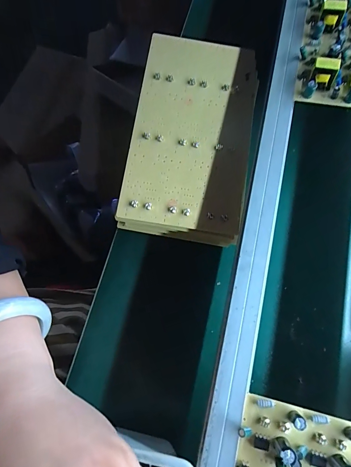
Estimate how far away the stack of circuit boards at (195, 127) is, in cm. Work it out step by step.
Endpoints: (208, 43), (174, 238)
Physical size ≈ 20.7 cm
Size in the image = √((208 − 174)² + (238 − 43)²) = 198 px
Focal length ≈ 290 px
Depth = focal length × physical size ÷ size in the image = 290 × 20.7 ÷ 198 = 30.3 cm
